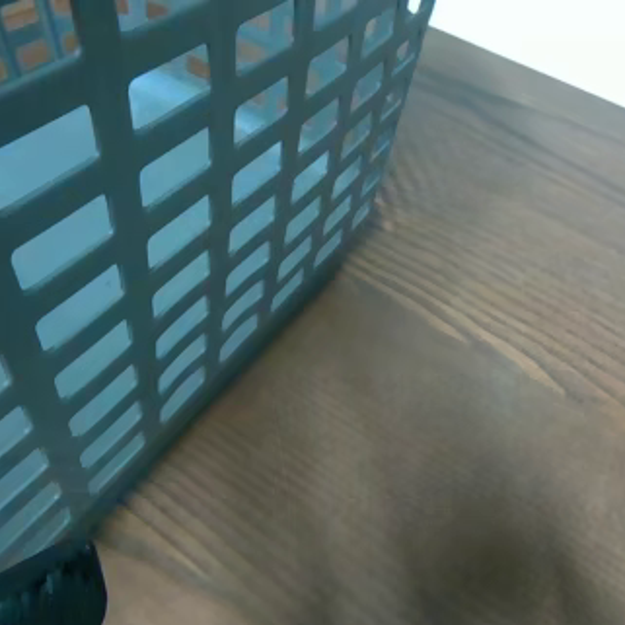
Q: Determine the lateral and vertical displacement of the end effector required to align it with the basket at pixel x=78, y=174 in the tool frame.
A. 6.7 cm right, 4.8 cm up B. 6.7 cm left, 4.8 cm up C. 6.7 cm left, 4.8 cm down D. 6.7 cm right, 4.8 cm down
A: B
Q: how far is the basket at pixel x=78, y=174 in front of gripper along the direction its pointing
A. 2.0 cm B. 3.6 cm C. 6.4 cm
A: C
